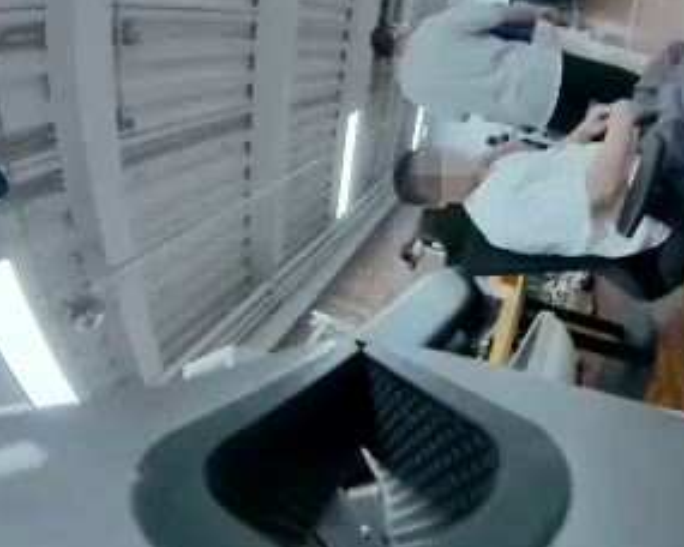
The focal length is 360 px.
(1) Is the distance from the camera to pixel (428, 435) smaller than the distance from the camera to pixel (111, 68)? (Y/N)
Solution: Y
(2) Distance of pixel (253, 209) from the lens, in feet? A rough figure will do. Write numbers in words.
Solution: Ten feet
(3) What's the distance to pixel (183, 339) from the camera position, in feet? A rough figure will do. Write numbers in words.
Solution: Ten feet
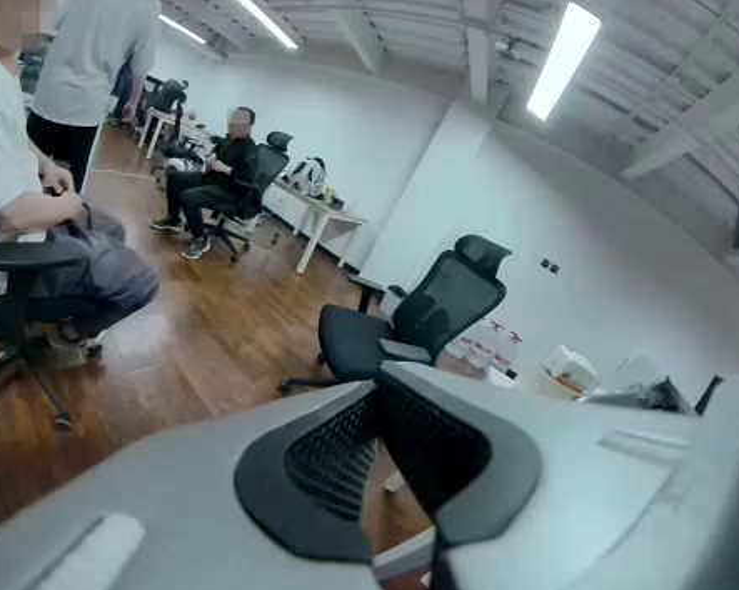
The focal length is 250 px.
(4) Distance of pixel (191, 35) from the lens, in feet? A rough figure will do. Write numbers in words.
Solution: Nine feet
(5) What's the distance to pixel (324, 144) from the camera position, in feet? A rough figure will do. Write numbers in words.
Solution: Ten feet
